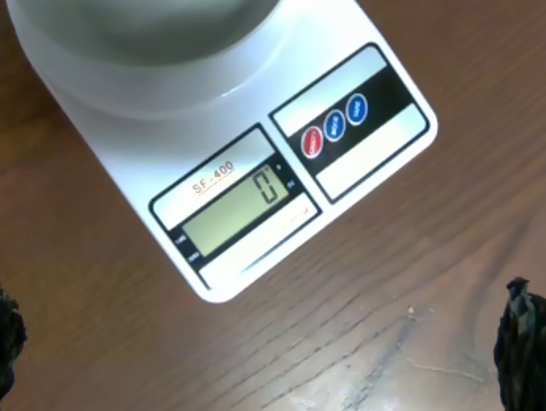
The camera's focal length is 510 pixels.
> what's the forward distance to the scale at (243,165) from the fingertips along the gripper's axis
15.0 cm
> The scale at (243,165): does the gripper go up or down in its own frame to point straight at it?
down
